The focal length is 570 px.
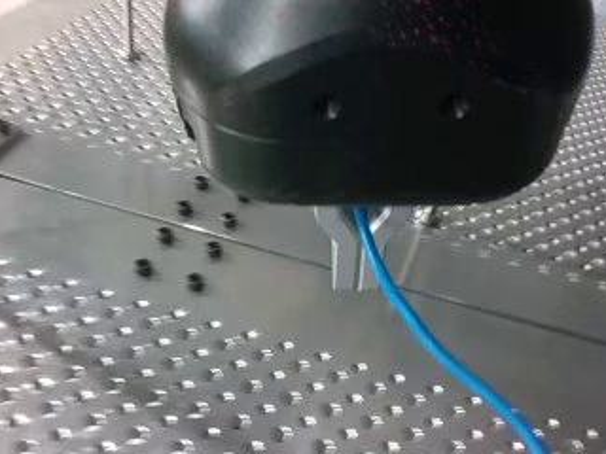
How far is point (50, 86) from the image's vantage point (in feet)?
1.53

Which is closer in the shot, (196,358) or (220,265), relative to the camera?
(196,358)

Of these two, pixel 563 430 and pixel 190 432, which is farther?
pixel 563 430

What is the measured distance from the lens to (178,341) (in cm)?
29.1

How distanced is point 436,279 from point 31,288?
233 mm

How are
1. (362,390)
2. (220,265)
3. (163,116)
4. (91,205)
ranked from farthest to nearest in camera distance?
(163,116) > (91,205) > (220,265) > (362,390)

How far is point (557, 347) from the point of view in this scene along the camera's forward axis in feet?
1.08

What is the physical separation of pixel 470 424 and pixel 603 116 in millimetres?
442

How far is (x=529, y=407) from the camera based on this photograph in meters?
0.29

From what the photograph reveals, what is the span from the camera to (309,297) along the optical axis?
0.33 metres

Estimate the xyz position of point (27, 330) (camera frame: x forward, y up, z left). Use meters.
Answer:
(0.283, -0.051, 0.135)

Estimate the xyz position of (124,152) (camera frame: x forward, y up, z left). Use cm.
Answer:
(41.2, 5.3, 12.7)

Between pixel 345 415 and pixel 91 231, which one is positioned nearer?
pixel 345 415

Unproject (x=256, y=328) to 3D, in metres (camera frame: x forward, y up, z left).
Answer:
(0.306, -0.054, 0.025)

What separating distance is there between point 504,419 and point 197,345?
15.8 centimetres

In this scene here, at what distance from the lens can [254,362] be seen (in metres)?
0.29

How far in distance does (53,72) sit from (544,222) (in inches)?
16.06

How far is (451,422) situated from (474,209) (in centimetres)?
19.6

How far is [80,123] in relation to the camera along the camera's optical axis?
0.43 meters

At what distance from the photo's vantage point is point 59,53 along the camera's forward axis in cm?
50.9

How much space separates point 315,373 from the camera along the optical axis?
0.29 m

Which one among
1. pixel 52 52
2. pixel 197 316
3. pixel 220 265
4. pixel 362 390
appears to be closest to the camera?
pixel 362 390

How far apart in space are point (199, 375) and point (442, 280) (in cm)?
16.5
